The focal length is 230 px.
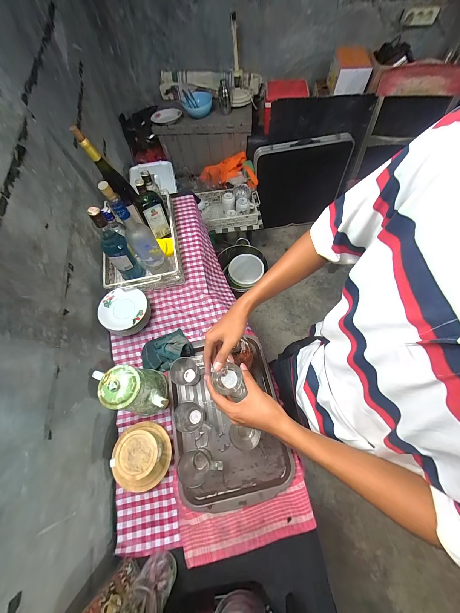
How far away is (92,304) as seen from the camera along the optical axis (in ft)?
2.296

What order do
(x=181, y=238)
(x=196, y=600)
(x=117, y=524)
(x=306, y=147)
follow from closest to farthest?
(x=196, y=600) → (x=117, y=524) → (x=181, y=238) → (x=306, y=147)

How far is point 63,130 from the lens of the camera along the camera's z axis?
0.734m

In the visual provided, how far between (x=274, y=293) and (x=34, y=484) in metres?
0.556

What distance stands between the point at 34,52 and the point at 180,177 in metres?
0.834

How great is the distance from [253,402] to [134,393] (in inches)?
11.59

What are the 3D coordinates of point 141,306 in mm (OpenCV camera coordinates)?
(-281, -1, 723)

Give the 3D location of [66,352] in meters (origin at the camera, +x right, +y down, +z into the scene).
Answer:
(-0.399, 0.113, 0.555)

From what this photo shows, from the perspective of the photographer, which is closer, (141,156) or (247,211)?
(247,211)

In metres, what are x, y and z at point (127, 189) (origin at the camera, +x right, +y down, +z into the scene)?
(-0.364, -0.415, 0.804)

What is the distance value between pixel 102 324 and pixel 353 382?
682 mm

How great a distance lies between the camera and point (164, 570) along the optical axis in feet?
1.694

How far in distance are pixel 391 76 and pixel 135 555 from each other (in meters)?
2.143

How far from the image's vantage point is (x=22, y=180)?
0.528 metres

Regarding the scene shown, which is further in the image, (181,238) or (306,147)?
(306,147)

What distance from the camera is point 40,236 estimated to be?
1.823 feet

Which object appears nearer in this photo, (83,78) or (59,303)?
(59,303)

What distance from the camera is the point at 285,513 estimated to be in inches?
22.12

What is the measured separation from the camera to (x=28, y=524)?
37.8 centimetres

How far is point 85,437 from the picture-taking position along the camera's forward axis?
55.5 cm

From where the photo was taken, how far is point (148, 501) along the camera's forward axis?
588mm

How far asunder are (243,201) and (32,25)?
3.145 feet

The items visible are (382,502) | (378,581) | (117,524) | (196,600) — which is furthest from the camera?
(378,581)
